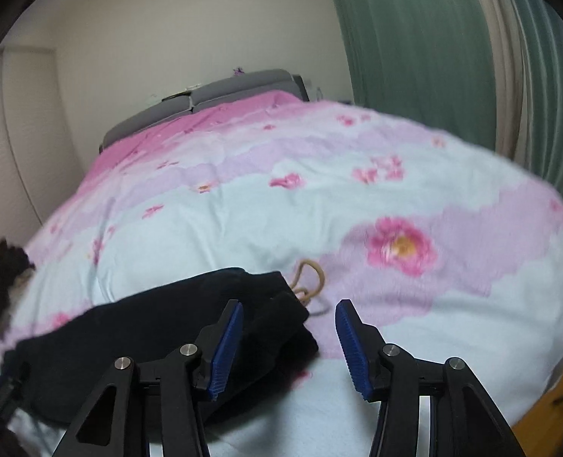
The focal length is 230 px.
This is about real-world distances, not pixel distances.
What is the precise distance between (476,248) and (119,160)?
1.68m

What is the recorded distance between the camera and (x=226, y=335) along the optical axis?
87mm

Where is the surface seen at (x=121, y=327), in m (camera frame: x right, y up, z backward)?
(-0.170, -0.101, -0.188)

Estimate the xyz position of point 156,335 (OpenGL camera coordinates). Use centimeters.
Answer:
(-11.8, -9.8, -18.1)

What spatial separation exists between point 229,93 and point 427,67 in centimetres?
152.7

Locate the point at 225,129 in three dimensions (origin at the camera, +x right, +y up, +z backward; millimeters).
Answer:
(-244, 438, -945)

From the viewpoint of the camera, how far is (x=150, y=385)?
0.193ft

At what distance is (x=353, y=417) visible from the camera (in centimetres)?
11.1

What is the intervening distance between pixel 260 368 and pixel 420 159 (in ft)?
1.42

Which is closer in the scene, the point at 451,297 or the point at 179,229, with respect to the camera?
the point at 451,297

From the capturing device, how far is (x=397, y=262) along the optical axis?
0.22 meters

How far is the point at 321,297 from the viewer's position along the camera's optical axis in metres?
0.22

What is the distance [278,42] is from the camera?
1.72m

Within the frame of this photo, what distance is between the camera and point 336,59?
1.88 meters

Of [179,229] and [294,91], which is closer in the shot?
[179,229]

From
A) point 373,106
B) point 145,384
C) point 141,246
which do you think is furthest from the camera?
point 373,106

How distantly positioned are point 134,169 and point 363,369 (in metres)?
0.97

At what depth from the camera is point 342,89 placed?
6.802 ft

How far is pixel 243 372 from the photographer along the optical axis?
0.403 feet

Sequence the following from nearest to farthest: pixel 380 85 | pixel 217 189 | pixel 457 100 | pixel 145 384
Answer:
1. pixel 145 384
2. pixel 217 189
3. pixel 457 100
4. pixel 380 85

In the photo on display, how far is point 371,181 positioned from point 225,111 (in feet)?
4.30

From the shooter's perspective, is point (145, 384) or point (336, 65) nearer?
point (145, 384)

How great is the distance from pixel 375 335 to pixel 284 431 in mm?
102
